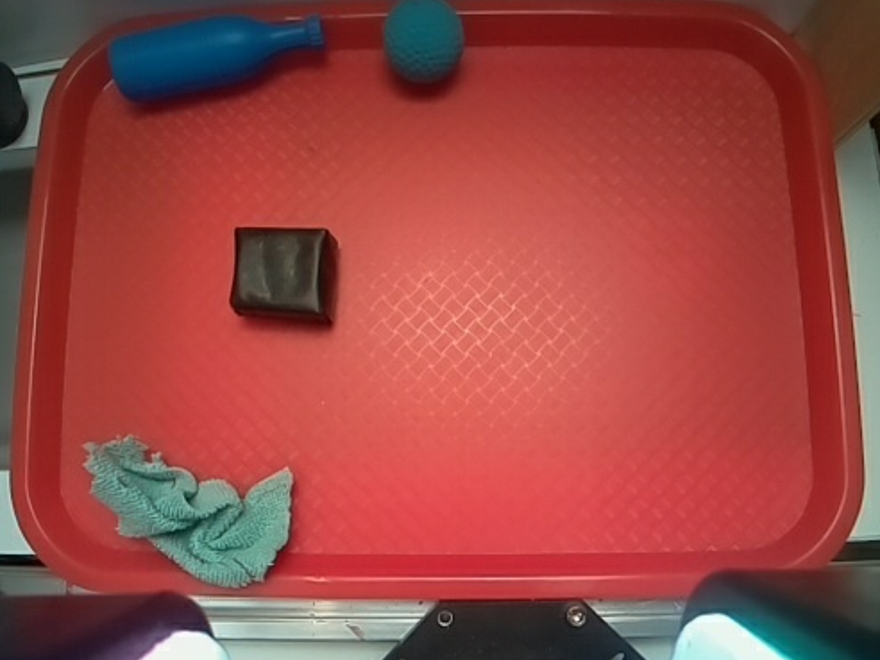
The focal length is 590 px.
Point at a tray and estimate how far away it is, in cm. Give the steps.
Position in the image: (600, 337)
Edge pixels: (22, 301), (848, 301)
Span in pixels = 848 - 22 = 826 px
Physical span ≈ 43.8 cm
Distance = focal length * physical span / span in pixels = 590 * 43.8 / 826 = 31.3 cm
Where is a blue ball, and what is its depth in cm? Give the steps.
Position in the image: (421, 36)
Edge pixels: (383, 39), (464, 39)
Span in pixels = 464 - 383 = 81 px
Physical span ≈ 4.3 cm
Distance = focal length * physical span / span in pixels = 590 * 4.3 / 81 = 31.3 cm
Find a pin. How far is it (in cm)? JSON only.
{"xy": [204, 56], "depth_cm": 30.9}
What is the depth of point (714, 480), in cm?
30.2
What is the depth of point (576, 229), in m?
0.316
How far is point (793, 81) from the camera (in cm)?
31.0
